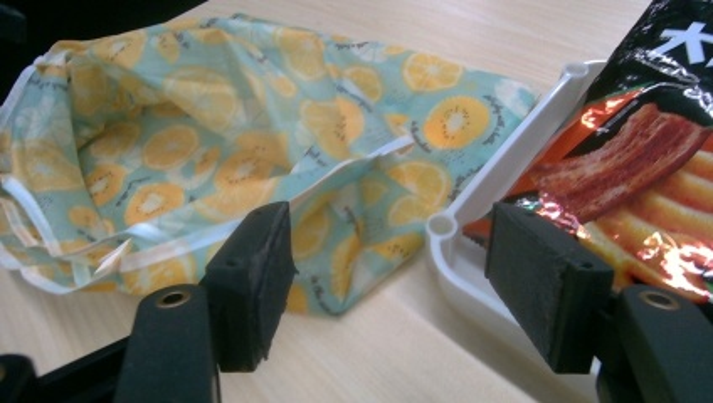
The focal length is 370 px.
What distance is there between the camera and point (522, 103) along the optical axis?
27.0 cm

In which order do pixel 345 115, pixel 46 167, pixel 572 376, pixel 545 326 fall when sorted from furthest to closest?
pixel 46 167
pixel 345 115
pixel 572 376
pixel 545 326

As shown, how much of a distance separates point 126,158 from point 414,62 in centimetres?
25.7

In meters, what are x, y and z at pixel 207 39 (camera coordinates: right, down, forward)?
(-0.098, -0.107, 0.241)

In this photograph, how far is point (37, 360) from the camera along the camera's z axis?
21.3 cm

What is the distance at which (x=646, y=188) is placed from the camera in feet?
0.499

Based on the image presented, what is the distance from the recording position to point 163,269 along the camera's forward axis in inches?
7.19

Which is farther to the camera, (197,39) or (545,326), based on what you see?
(197,39)

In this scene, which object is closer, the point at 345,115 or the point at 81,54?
the point at 345,115

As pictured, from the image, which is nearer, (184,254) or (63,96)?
(184,254)

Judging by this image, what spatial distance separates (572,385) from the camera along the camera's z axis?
167mm

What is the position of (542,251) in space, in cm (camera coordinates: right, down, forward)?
(3.9, 1.1, 7.7)

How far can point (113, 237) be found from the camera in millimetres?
195

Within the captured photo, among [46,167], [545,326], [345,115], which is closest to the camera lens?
[545,326]

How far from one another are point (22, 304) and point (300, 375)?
0.196 m

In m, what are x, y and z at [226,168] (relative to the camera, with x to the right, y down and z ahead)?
(-0.103, -0.026, 0.290)

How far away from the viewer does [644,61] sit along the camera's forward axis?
17.0cm

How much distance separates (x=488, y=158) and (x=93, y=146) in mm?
332

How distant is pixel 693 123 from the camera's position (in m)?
0.150

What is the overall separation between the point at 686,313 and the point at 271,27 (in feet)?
0.928

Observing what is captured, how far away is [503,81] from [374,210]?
157 mm

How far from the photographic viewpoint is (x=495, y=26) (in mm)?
361

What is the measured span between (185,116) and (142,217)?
11.1cm
